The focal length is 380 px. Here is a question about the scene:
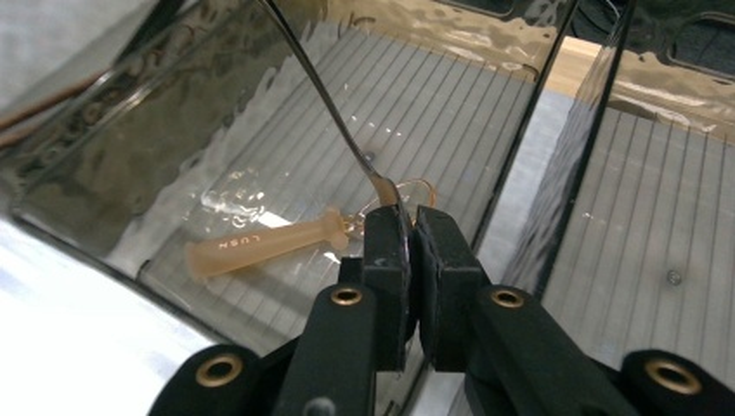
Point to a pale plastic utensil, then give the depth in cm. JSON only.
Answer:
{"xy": [264, 243], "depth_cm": 19.0}

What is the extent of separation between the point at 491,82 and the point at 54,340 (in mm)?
297

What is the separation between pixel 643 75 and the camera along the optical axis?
239mm

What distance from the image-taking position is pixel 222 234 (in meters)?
0.210

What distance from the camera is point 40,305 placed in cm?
19.3

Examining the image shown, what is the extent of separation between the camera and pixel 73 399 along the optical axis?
17.1cm

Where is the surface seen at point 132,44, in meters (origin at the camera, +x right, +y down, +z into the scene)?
(-0.184, -0.129, 0.294)

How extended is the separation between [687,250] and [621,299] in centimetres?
5.1

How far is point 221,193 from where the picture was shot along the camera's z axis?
0.224 meters

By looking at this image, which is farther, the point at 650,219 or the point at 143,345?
the point at 650,219

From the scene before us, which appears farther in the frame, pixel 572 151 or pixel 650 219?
pixel 650 219

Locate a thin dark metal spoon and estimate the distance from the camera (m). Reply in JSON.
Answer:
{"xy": [335, 113], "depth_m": 0.253}

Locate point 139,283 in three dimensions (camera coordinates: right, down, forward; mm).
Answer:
(-116, 39, 192)

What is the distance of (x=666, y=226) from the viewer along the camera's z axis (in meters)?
0.205

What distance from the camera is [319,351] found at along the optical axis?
5.5 cm

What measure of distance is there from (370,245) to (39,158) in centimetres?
15.3

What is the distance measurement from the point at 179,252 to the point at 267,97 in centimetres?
11.3

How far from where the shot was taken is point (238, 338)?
18.1cm
